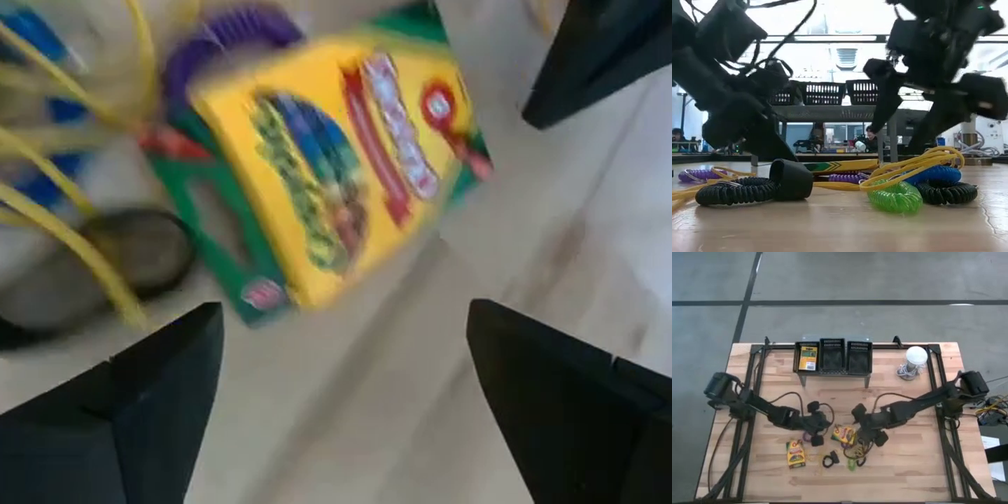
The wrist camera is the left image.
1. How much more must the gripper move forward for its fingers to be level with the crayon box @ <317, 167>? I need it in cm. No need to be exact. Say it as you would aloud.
five centimetres
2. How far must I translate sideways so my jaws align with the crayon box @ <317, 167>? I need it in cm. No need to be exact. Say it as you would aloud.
one centimetre to the left
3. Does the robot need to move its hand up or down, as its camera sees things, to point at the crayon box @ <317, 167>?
up
